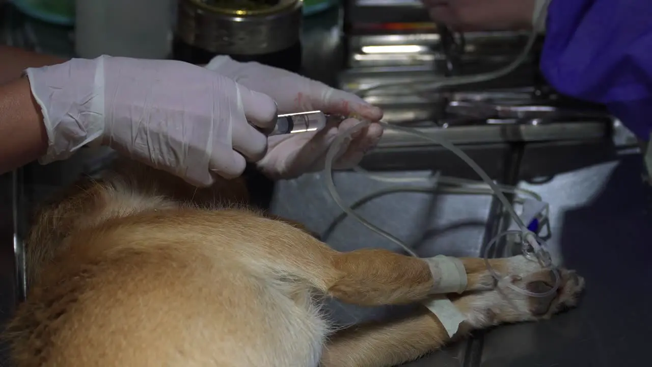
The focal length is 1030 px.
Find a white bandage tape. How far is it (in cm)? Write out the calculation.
Location: (447, 274)
Edges: (431, 257), (463, 291)
Span in the image = sqrt((463 - 431)**2 + (291 - 257)**2) = 47 px
True span ~ 3.5 cm
Distance from the camera = focal length * true span / span in the image = 1030 * 3.5 / 47 = 76.7 cm
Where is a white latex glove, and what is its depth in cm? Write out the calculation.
Location: (154, 115)
Edges: (32, 93), (271, 127)
Span in the image = sqrt((271 - 32)**2 + (127 - 93)**2) = 241 px
True span ~ 17.0 cm
Distance from the camera = focal length * true span / span in the image = 1030 * 17.0 / 241 = 72.7 cm
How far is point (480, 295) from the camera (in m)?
0.780
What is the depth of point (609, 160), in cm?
91.6
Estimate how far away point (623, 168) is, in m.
0.909
